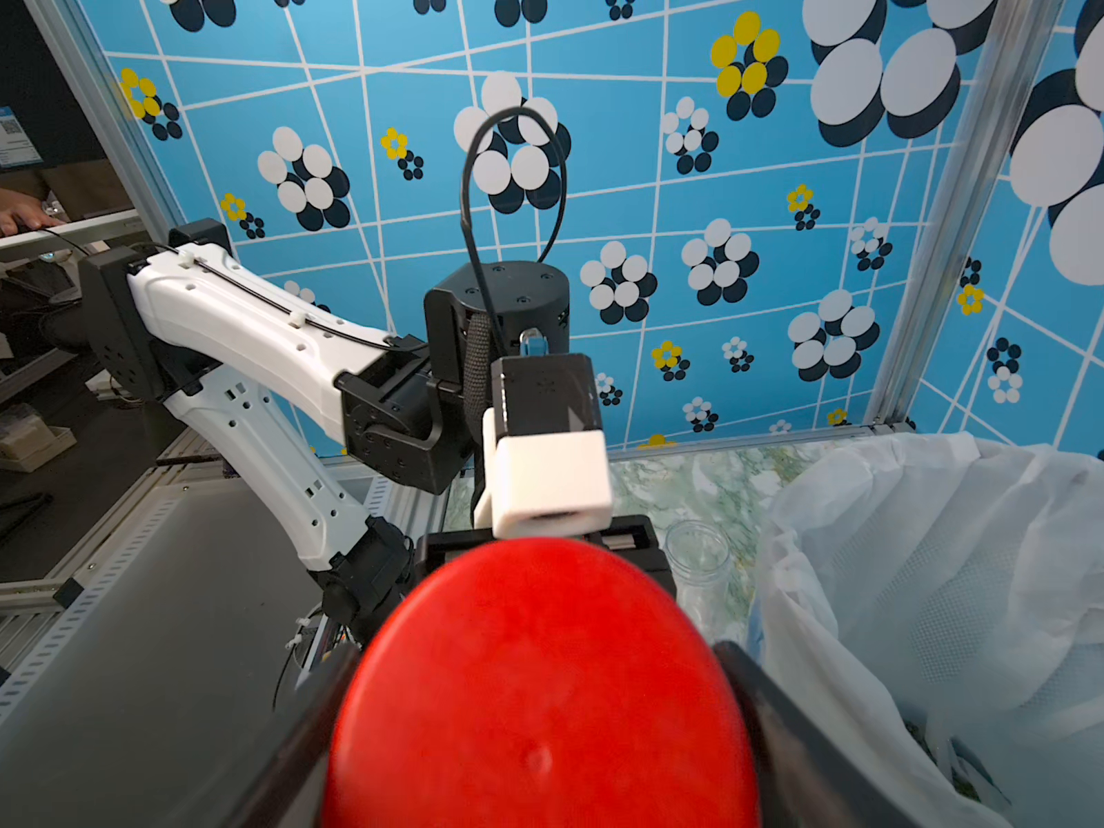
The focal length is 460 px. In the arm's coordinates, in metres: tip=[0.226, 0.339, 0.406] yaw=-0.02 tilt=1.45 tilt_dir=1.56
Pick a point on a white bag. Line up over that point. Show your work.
White bag: at (959, 576)
Spot straight below the gripper: (525, 668)
Error right in the picture ≈ 0.294 m
Error up in the picture ≈ 0.161 m
Picture right, in the arm's axes = (cos(yaw), sin(yaw)) = (cos(-0.02), sin(-0.02)) = (1.000, -0.020)
Picture up, in the arm's axes = (-sin(yaw), cos(yaw)) = (0.020, 1.000)
Move = error right · picture right + error up · picture up = 0.294 · (1.000, -0.020) + 0.161 · (0.020, 1.000) = (0.297, 0.155) m
New position = tip + move = (0.226, 0.339) + (0.297, 0.155) = (0.523, 0.494) m
Distance to move = √(0.297² + 0.155²) = 0.335 m
Lined up to begin with (within 0.02 m)? 0.335 ≥ 0.02, so no
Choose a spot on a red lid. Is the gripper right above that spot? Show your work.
Red lid: at (540, 702)
Spot straight below the gripper: (525, 668)
Error right in the picture ≈ 0.004 m
Error up in the picture ≈ -0.018 m
Picture right, in the arm's axes = (cos(yaw), sin(yaw)) = (cos(-0.02), sin(-0.02)) = (1.000, -0.020)
Picture up, in the arm's axes = (-sin(yaw), cos(yaw)) = (0.020, 1.000)
Move = error right · picture right + error up · picture up = 0.004 · (1.000, -0.020) + (-0.018) · (0.020, 1.000) = (0.004, -0.018) m
New position = tip + move = (0.226, 0.339) + (0.004, -0.018) = (0.230, 0.321) m
Distance to move = √(0.004² + (-0.018)²) = 0.018 m
Lined up (within 0.02 m)? 0.018 < 0.02, so yes
